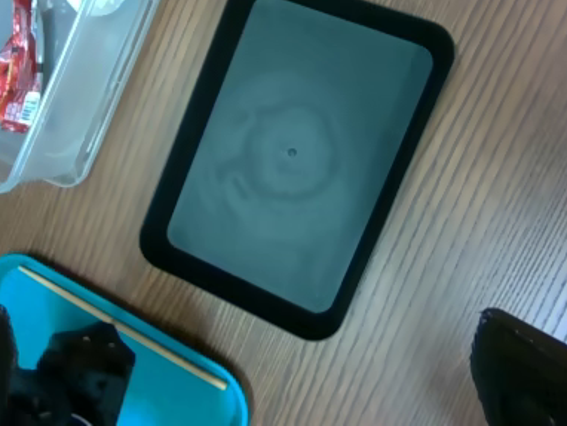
Measure how far the wooden chopstick is from the gripper's fingertips.
[a] 389 millimeters
[b] 243 millimeters
[c] 622 millimeters
[d] 152 millimeters
-> a
